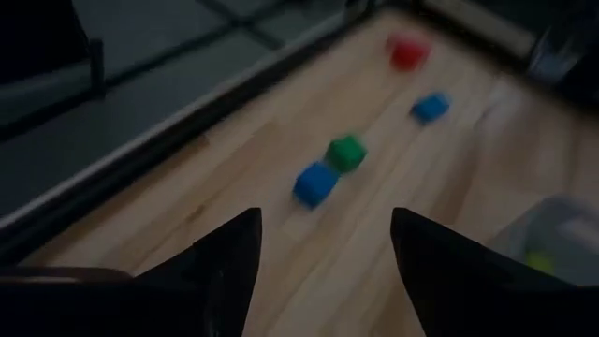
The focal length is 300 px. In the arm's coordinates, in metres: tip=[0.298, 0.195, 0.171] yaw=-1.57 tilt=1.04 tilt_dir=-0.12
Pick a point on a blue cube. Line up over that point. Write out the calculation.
Blue cube: at (315, 183)
Where the gripper would land: (273, 327)
Error right in the image ≈ 0.029 m
Error up in the image ≈ 0.119 m
Image right, in the arm's axes = (cos(yaw), sin(yaw)) = (cos(-1.57), sin(-1.57)) = (0.001, -1.000)
Image up, in the arm's axes = (-sin(yaw), cos(yaw)) = (1.000, 0.001)
Move = error right × image right + error up × image up = 0.029 × (0.001, -1.000) + 0.119 × (1.000, 0.001) = (0.119, -0.029) m
Target = tip + move = (0.298, 0.195) + (0.119, -0.029) = (0.417, 0.166) m
Distance to move = √(0.119² + (-0.029)²) = 0.122 m
Lined up before the move (within 0.02 m)? 0.122 ≥ 0.02, so no
